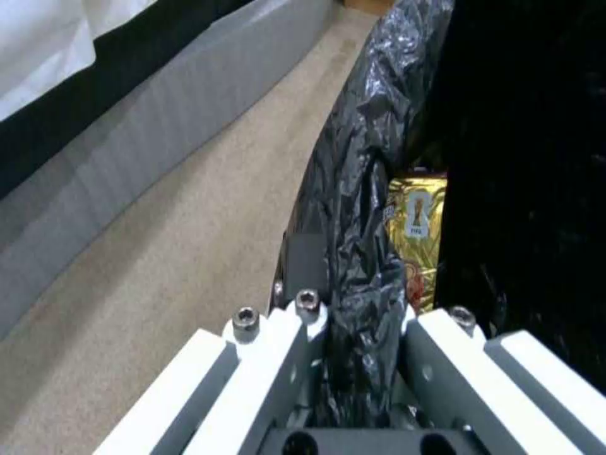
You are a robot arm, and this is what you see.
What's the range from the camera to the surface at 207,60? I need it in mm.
Estimated at 655 mm.
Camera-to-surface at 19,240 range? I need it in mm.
It's roughly 461 mm from the lens.
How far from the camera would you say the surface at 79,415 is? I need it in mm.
That's 438 mm.
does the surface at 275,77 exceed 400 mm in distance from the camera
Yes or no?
yes
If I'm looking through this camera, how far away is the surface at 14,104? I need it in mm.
Somewhere near 338 mm.
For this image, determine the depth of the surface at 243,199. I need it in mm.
Roughly 667 mm.
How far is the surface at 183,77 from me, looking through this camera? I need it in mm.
Around 623 mm.
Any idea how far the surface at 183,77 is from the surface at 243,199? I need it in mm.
I'd say 221 mm.
